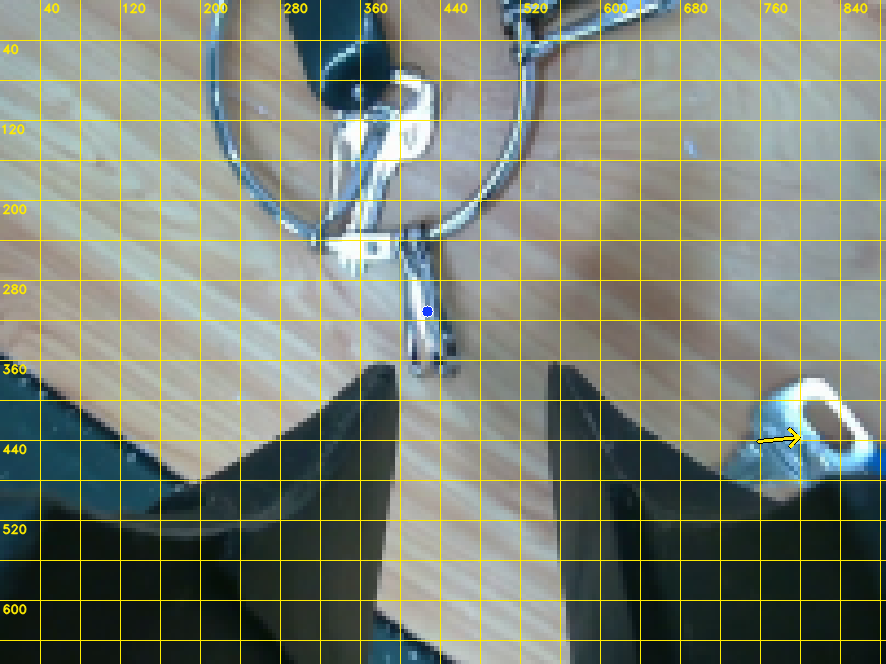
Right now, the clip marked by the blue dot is 2.2 centimeters from the gripper tips.
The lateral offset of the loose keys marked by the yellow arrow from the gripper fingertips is 8.2 centimeters to the right.
